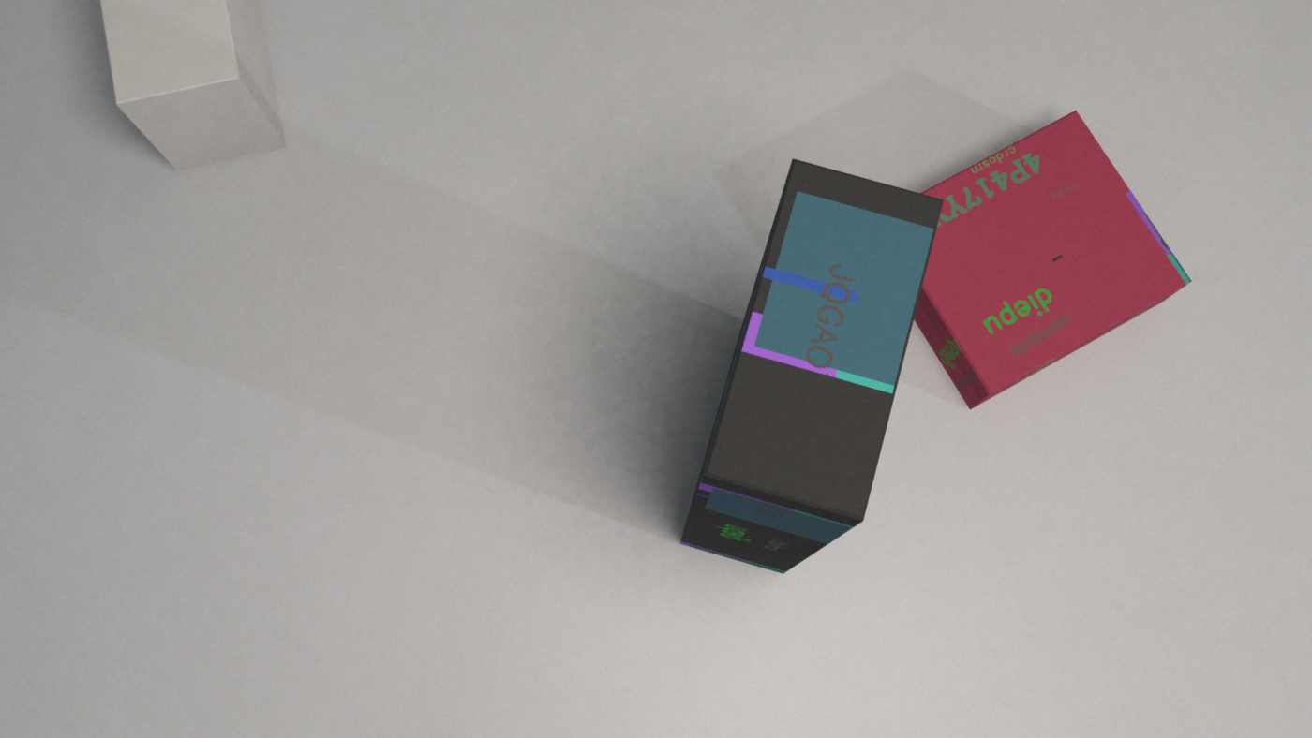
From the camera's point of view, is the box seen at (1036,259) more than 220 mm away?
A: No
B: Yes
-> B
the camera and pixel (560,337) less than 800 mm apart?
A: Yes
B: No
-> A
From where this photo was taken, how far away is pixel (991,2)?
A: 336 mm
B: 522 mm
-> B
Pixel (287,94) is less than 290 mm from camera, true?
A: No
B: Yes
-> A
